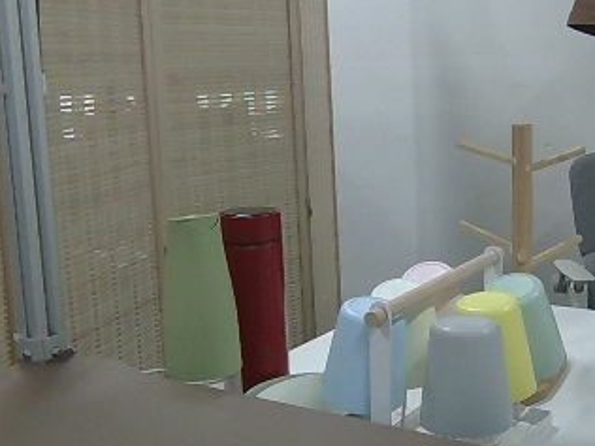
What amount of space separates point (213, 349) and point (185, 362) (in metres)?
0.03

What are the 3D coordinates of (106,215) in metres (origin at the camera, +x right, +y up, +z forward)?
(-0.334, 0.014, 1.589)

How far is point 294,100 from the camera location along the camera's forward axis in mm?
1998

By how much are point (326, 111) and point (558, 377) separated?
1305mm

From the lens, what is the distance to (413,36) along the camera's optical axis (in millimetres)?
2704

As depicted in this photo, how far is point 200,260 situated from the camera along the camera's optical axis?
803 millimetres

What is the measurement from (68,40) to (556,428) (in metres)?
1.01

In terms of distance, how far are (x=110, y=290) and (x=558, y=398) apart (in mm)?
920

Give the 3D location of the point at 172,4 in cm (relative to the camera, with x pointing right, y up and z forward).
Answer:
(-23.6, 41.6, 169.5)

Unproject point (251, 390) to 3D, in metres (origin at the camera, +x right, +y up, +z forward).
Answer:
(-0.045, -0.165, 0.873)

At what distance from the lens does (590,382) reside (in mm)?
976

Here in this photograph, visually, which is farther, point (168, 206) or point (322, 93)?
point (322, 93)

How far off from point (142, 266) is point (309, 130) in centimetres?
57.8

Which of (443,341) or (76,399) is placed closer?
(443,341)

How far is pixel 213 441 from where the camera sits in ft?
2.10

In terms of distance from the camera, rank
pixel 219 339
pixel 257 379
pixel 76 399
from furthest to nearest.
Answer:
pixel 257 379
pixel 219 339
pixel 76 399

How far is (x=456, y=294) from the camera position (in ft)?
2.60

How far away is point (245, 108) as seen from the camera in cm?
187.9

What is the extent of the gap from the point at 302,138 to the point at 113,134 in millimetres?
551

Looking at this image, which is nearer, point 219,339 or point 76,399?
point 76,399

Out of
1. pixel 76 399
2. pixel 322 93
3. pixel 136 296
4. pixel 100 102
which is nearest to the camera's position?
pixel 76 399

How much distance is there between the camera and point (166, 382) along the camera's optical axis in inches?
30.12

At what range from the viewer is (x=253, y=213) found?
2.899ft
